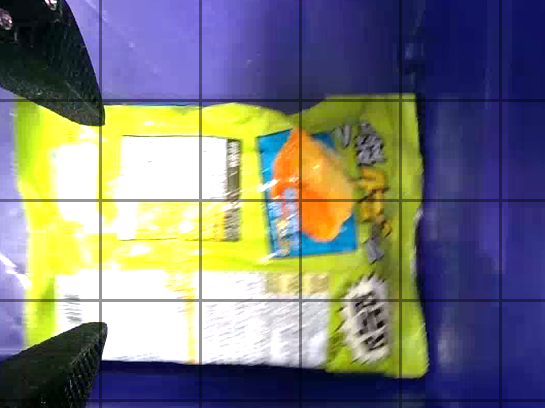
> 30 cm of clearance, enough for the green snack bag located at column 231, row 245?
Yep.
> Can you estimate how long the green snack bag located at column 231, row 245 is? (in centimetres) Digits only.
23.3
